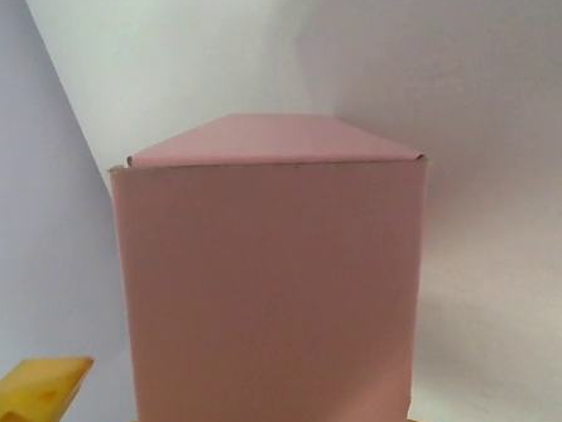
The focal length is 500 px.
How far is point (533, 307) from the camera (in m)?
0.15
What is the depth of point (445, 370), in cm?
20.4
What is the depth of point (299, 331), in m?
0.07
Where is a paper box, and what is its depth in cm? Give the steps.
Position in the image: (268, 322)
Edge pixels: (130, 338), (413, 338)
Size in the image = 413 - 130 = 283 px
Real size ≈ 4.1 cm
Depth = focal length × real size / size in the image = 500 × 4.1 / 283 = 7.2 cm
